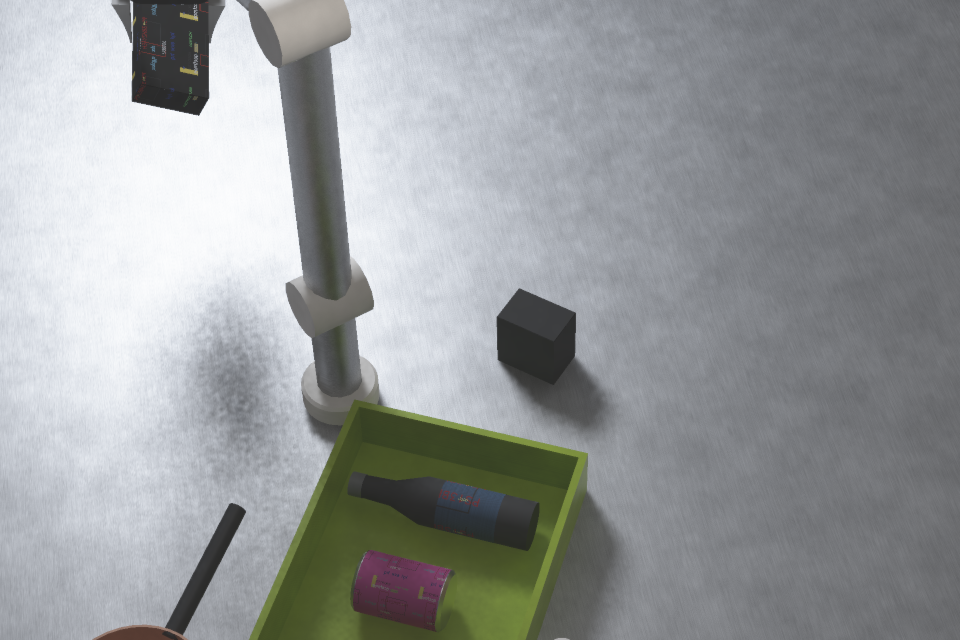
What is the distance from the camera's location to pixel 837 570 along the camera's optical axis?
2.391 metres

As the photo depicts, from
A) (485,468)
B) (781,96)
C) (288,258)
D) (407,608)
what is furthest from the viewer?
(781,96)

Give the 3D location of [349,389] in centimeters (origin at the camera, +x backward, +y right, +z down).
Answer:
(-252.8, -16.5, 8.8)

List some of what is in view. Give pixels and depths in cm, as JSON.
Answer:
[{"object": "bottle", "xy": [454, 507], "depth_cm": 239.1}, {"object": "can", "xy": [403, 590], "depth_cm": 230.0}]

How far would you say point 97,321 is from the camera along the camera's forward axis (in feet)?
8.767

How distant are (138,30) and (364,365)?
51.7cm

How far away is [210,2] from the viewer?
249.9 cm

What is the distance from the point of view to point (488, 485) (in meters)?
2.480

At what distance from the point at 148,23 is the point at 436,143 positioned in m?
0.501

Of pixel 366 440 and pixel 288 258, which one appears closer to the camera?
pixel 366 440

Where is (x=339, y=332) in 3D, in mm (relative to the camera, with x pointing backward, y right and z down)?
(-2442, -172, 15)

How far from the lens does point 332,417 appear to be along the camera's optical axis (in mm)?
2533

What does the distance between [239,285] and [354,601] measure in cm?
57.0

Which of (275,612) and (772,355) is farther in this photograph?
(772,355)

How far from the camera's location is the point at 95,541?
2440mm

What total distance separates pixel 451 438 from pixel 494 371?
0.549 ft

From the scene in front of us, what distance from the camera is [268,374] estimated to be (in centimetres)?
260.6

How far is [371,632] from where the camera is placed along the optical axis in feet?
7.692
